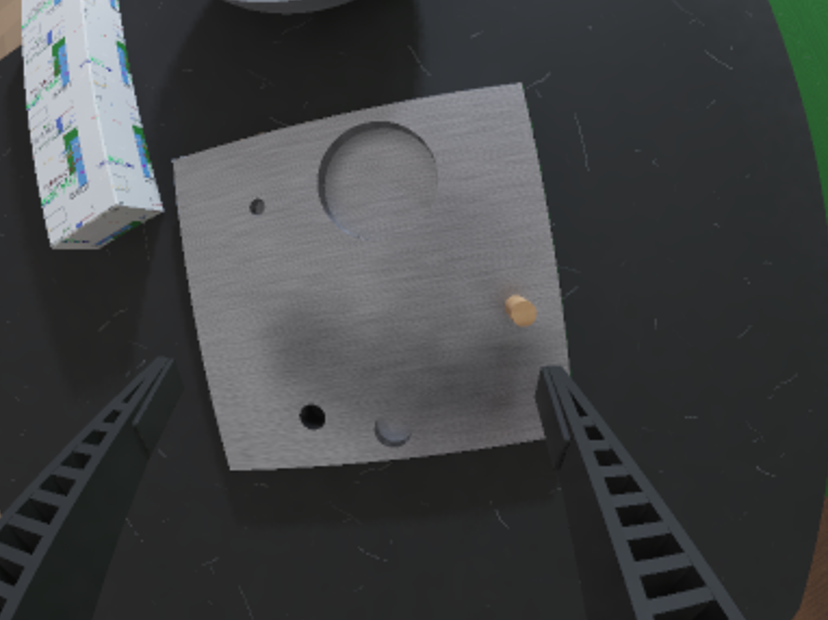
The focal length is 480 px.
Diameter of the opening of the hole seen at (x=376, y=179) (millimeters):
44 mm
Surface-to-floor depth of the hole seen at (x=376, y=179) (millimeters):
10 mm
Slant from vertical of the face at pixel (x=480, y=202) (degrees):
90°
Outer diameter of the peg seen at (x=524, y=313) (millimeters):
8 mm
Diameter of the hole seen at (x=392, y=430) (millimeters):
14 mm
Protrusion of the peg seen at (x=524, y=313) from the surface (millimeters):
21 mm
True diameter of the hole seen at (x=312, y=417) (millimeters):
10 mm
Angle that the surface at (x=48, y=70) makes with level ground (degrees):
0°
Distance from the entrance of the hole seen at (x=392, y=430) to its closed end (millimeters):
7 mm
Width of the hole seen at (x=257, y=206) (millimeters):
6 mm
